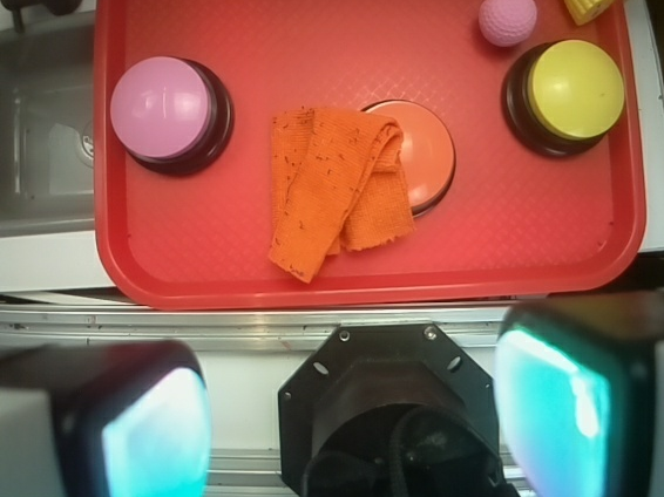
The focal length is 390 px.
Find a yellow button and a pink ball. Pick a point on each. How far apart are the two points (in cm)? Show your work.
Yellow button: at (577, 96), depth ≈ 26.8 cm
Pink ball: at (509, 9), depth ≈ 27.3 cm
Difference across the image ≈ 8.0 cm
Depth difference = 27.3 - 26.8 = 0.5 cm
Total distance = sqrt(difference across the image^2 + depth difference^2) = sqrt(8.0^2 + 0.5^2) = 8.0 cm
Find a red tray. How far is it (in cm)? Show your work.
Position in the image: (353, 24)
Edges: (95, 124), (637, 124)
Size in the image = 637 - 95 = 542 px
Real size ≈ 43.4 cm
Distance = focal length * real size / size in the image = 390 * 43.4 / 542 = 31.2 cm
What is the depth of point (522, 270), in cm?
30.7
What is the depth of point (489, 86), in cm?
30.5
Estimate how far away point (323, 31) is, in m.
0.30
